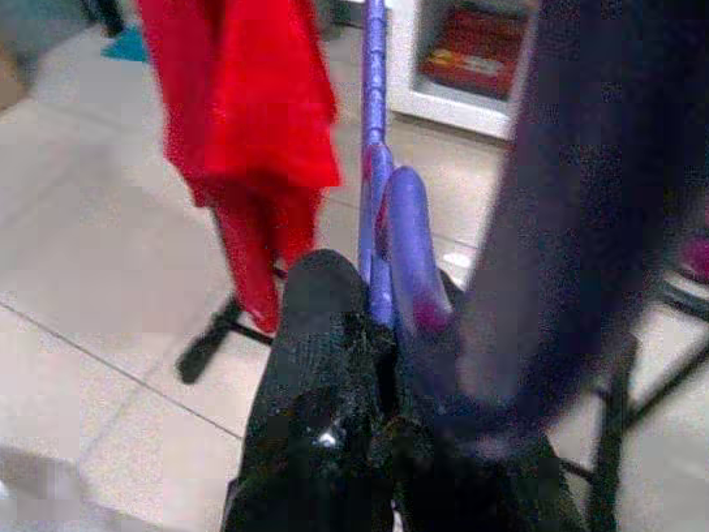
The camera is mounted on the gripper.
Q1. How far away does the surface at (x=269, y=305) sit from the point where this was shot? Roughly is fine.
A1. 0.68 m.

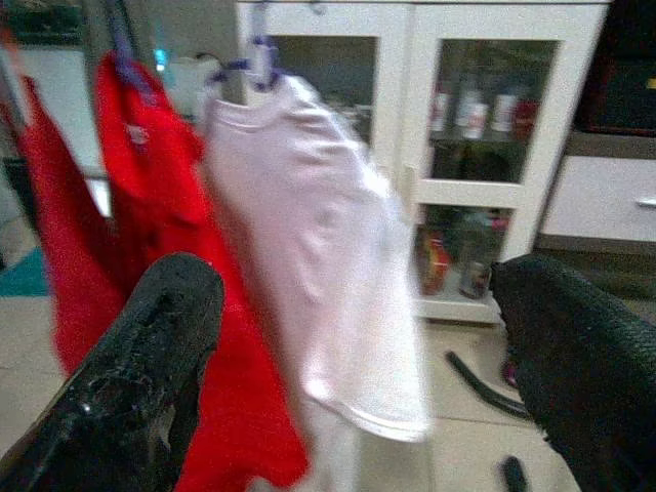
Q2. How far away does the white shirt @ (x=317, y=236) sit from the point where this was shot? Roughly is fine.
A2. 0.31 m.

